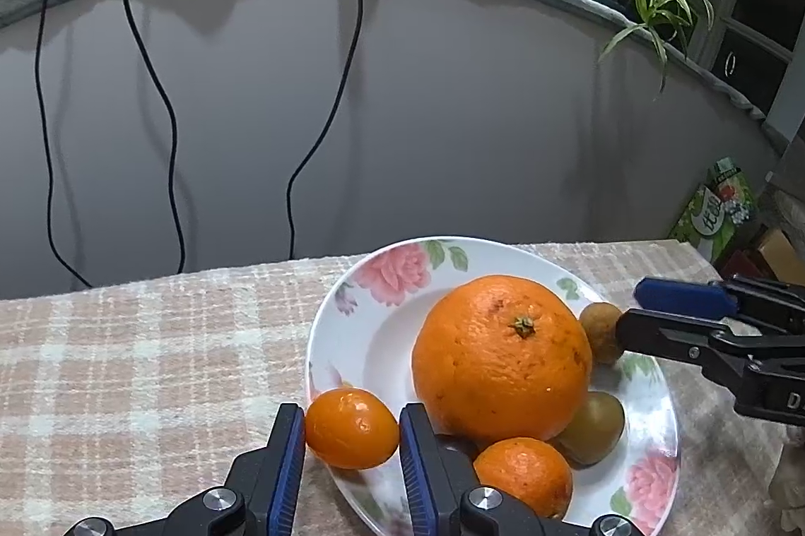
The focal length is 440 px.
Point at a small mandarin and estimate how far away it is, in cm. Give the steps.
Position in the image: (353, 428)
Opposite edges: (352, 387), (352, 471)
Span in pixels = 471 - 387 = 84 px
Physical span ~ 2.4 cm
Depth = focal length * physical span / span in pixels = 440 * 2.4 / 84 = 12.6 cm
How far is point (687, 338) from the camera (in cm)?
13.9
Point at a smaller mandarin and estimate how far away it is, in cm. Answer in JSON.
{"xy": [523, 474], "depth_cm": 11.6}
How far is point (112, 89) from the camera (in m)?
0.277
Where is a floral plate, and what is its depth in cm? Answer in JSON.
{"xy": [360, 323], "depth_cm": 18.5}
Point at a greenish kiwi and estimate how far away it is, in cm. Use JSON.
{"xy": [593, 428], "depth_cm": 15.7}
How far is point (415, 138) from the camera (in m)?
0.405
